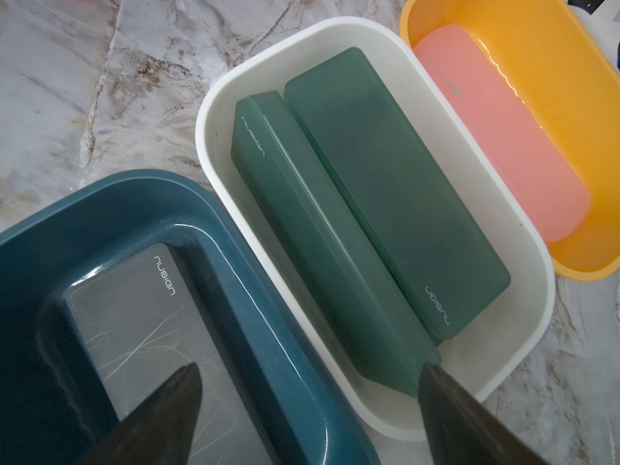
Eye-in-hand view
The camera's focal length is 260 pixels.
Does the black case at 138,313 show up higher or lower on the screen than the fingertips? Higher
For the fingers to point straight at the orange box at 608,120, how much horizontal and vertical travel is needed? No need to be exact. Right: 262 mm and up: 66 mm
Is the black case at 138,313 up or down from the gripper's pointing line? Down
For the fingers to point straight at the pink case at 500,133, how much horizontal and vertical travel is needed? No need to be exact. Right: 176 mm and up: 55 mm
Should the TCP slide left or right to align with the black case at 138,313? Left
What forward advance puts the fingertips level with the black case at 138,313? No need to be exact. 65 mm
